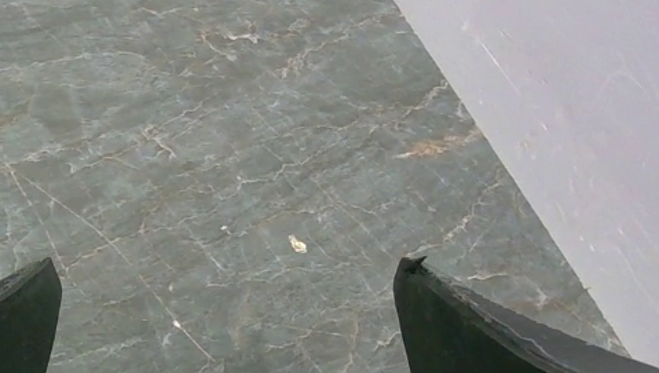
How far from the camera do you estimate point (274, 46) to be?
36.5 cm

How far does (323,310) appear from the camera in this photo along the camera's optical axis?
259mm

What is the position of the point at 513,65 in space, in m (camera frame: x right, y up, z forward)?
(0.116, 0.078, 0.410)

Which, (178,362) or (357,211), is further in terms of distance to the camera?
(357,211)

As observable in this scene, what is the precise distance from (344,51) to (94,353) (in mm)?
250

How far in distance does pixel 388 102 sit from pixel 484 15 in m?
0.113

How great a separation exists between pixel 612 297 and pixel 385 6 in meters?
0.238

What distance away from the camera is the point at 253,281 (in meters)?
0.255

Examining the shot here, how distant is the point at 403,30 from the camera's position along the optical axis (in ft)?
1.397

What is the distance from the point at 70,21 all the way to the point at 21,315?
25.0 centimetres

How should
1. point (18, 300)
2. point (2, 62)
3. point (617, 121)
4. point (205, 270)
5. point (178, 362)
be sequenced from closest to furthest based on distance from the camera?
point (18, 300) < point (178, 362) < point (205, 270) < point (2, 62) < point (617, 121)

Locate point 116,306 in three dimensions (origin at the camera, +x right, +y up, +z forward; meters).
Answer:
(-0.084, -0.047, 0.224)

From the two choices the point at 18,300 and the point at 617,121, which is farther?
the point at 617,121

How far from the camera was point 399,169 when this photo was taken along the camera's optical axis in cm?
33.3

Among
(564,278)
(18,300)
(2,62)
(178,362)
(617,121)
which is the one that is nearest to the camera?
(18,300)

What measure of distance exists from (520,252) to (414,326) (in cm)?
20.3

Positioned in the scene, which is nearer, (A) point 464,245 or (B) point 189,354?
(B) point 189,354

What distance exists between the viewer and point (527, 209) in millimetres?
349

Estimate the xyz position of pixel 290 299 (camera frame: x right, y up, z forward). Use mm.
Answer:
(-17, -49, 256)

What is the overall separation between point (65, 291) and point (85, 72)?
0.424 feet

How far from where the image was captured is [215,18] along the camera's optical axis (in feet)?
1.187

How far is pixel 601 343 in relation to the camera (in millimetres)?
306

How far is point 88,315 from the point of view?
21.7cm
